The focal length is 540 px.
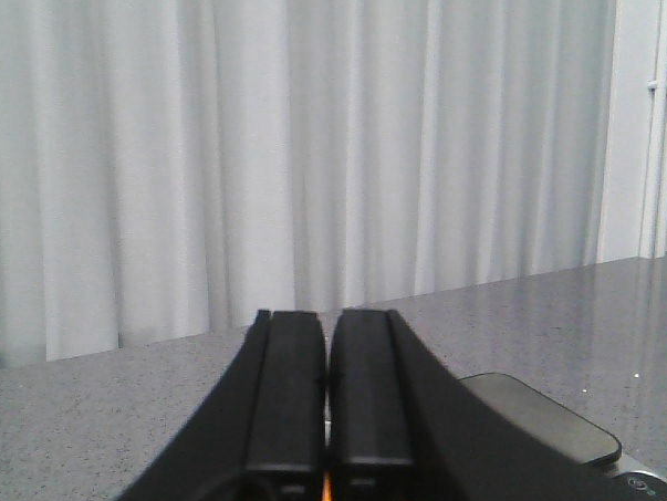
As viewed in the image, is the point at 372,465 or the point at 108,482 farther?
the point at 108,482

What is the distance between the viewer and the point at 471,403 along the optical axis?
0.265 feet

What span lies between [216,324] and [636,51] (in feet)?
3.006

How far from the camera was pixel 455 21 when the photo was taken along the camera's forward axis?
856 mm

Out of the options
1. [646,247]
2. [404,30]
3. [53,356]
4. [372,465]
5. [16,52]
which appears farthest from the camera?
[646,247]

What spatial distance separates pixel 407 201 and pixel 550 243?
345mm

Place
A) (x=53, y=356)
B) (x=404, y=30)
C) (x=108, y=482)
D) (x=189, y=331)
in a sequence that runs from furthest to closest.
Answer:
(x=404, y=30), (x=189, y=331), (x=53, y=356), (x=108, y=482)

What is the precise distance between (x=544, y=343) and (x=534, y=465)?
2.206ft

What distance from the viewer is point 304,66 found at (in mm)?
757

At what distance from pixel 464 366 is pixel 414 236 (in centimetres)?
29.6

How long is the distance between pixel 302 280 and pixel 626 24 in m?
0.784

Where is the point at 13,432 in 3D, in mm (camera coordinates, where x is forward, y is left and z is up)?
(507, 292, -166)

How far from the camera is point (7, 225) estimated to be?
62.5cm

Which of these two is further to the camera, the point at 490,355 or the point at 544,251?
the point at 544,251

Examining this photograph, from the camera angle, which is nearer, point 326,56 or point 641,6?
point 326,56

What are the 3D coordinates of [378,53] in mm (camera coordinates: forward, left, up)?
(803, -68, 296)

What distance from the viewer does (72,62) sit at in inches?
24.11

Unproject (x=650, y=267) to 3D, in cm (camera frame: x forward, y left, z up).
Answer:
(103.7, -59.7, -3.0)

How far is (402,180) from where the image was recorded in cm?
84.5

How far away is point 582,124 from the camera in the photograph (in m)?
1.014

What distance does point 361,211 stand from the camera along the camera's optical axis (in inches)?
32.27

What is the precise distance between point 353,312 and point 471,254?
0.866m

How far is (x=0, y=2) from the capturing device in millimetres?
582
